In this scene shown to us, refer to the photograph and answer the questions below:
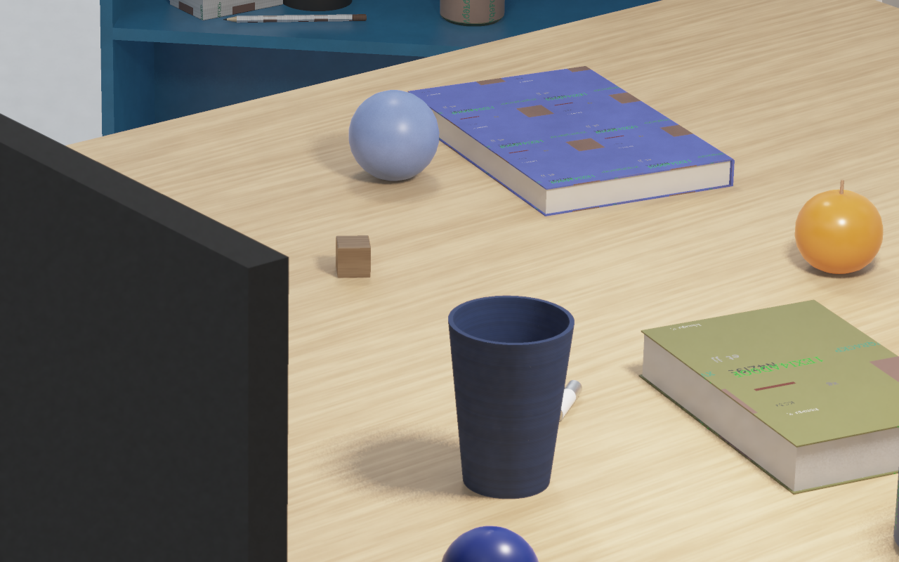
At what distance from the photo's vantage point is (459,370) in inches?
82.34

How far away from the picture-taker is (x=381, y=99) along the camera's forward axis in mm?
2580

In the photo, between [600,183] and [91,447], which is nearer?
[91,447]

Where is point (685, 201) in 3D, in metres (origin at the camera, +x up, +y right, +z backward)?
(0.058, 0.172, -2.581)

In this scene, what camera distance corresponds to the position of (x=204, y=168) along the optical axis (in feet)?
8.60

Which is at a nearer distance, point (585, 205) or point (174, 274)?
point (174, 274)

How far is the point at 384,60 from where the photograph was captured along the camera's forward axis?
12.438 feet

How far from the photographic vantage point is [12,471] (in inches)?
61.66

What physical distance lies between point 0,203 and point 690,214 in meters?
1.10

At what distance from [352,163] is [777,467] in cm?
59.9

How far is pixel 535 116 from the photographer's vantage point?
8.795 ft

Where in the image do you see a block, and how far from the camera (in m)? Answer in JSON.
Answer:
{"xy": [352, 256], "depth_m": 2.425}

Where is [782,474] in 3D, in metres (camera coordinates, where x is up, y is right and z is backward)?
(-0.117, 0.201, -2.140)

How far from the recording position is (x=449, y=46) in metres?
3.54

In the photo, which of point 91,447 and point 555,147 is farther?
point 555,147

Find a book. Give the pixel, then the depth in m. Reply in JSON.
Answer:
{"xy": [573, 141], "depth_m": 2.631}

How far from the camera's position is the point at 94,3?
571.6 centimetres

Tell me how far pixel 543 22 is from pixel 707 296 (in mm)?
1236

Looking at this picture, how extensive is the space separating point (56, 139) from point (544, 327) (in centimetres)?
306.8
